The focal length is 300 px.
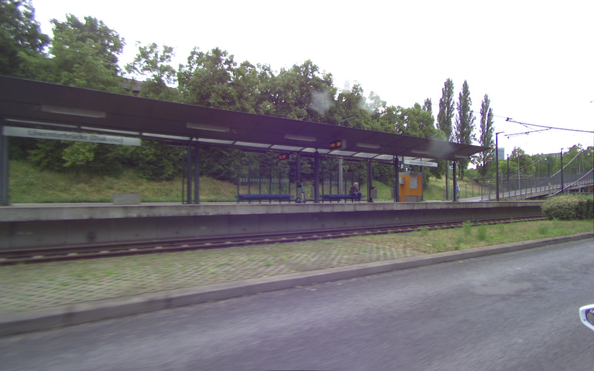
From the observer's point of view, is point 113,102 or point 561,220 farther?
point 561,220

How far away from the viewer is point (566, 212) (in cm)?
1510

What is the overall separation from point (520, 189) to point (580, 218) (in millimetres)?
15375

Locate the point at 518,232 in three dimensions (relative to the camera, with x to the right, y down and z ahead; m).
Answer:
(7.32, 1.43, 10.19)

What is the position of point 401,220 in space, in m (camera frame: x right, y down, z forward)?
(5.37, 1.66, 16.03)

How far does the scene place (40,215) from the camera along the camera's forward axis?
313 inches

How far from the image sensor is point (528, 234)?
9560mm

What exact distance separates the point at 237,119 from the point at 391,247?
752cm

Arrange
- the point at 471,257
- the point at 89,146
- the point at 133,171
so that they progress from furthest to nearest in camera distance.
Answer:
1. the point at 133,171
2. the point at 89,146
3. the point at 471,257

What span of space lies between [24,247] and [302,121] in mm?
9668

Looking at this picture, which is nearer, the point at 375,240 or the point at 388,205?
the point at 375,240

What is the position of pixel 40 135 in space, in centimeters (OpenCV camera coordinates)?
(-881, -169, 1036)

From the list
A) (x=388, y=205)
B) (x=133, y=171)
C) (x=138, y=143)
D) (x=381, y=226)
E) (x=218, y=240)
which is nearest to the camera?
(x=218, y=240)

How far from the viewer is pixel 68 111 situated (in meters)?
9.05

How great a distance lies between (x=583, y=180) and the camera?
1618 inches

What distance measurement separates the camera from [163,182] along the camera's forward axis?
29890mm

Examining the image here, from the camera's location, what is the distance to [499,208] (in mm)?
21751

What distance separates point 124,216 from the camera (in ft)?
29.5

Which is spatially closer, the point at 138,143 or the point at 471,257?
the point at 471,257

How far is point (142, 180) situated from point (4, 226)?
72.3ft

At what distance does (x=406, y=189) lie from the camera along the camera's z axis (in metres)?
20.4

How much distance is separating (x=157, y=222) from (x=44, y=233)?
287 cm

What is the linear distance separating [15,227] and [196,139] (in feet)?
22.1
